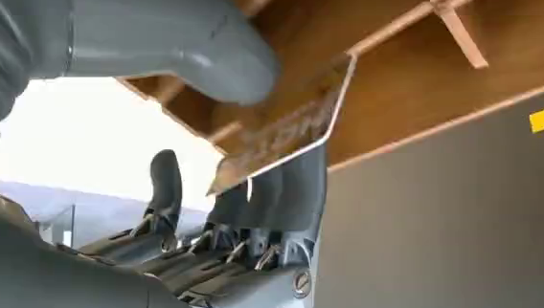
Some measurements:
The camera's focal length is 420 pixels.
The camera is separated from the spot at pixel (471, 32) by 0.128 metres.
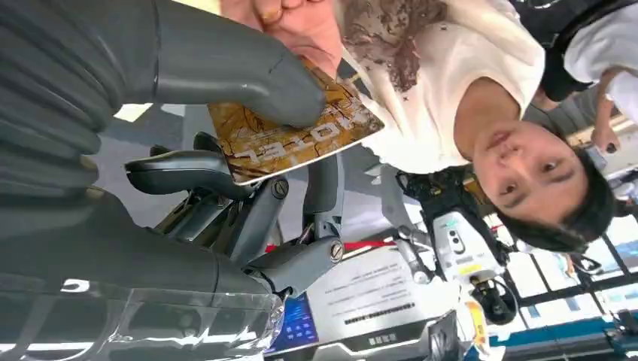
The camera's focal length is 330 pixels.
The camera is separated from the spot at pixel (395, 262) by 6.332 metres.
